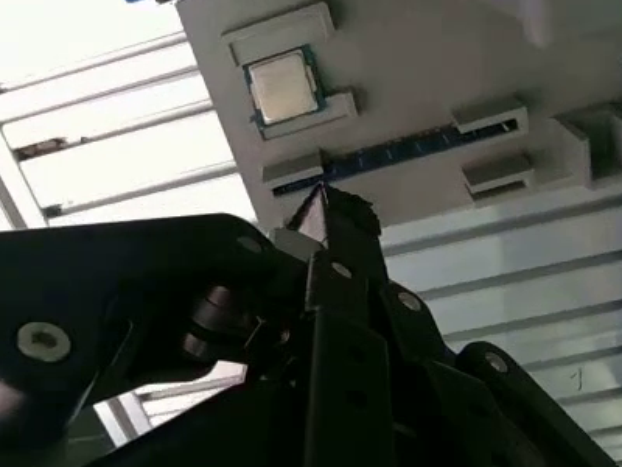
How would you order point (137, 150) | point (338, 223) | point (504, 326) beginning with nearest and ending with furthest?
point (338, 223), point (137, 150), point (504, 326)

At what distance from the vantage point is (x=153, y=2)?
1.070 feet

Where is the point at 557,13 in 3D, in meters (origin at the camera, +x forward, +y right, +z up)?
(0.192, 0.075, 0.067)

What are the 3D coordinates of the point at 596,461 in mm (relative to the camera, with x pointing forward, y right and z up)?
(106, 49, -39)

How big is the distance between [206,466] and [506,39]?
1.017 ft

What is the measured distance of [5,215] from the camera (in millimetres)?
383

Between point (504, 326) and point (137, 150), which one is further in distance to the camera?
point (504, 326)

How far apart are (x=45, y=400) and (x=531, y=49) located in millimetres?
323

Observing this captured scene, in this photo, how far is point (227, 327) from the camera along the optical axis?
11.1cm

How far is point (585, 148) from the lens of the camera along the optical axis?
0.32 metres

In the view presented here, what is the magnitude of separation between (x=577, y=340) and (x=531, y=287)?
0.06 metres

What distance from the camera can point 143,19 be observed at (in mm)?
330

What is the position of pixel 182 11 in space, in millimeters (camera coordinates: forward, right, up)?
(321, -67, 115)

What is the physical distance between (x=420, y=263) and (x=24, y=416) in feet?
1.15

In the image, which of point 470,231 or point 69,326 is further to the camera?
point 470,231

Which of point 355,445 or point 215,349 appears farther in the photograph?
point 215,349

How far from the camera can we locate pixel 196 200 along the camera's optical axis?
1.248ft

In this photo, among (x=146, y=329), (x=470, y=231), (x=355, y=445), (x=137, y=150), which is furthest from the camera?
(x=470, y=231)

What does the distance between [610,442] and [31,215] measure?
0.46m

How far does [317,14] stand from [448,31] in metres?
0.07

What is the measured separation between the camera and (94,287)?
0.288 ft

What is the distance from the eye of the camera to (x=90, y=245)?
9.5cm

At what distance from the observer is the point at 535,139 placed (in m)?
0.35
